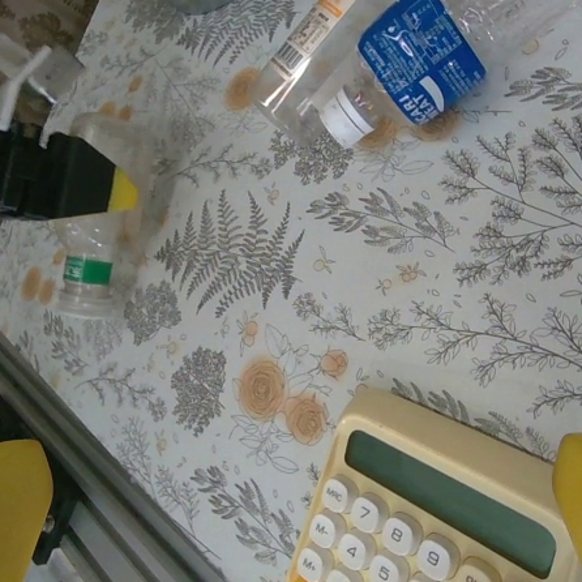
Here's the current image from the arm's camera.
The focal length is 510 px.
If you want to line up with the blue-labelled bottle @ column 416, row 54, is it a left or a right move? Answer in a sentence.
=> Horizontally, the blue-labelled bottle @ column 416, row 54 is offset from the gripper to the right.
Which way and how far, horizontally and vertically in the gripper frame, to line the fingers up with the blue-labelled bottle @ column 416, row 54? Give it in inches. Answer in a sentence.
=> To line the gripper up with the blue-labelled bottle @ column 416, row 54 in its own frame, it should move 2.5 in right and 2.4 in up.
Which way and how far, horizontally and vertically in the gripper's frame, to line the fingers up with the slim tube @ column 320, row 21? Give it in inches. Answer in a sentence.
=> The in-plane displacement from the gripper axis to the slim tube @ column 320, row 21 amounts to 0.6 in right and 3.0 in up.
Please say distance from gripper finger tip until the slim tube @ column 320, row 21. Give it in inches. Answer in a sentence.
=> The slim tube @ column 320, row 21 is located 11.4 in from the end effector's fingertips.
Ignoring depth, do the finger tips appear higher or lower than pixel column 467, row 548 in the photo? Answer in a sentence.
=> The finger tips are higher in the photo.
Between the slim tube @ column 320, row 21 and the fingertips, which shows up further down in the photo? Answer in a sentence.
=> In the photo, the fingertips appear further down.
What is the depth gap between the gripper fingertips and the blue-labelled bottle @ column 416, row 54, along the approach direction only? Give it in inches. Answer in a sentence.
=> The axial distance from the jaws to the blue-labelled bottle @ column 416, row 54 is 8.5 in.
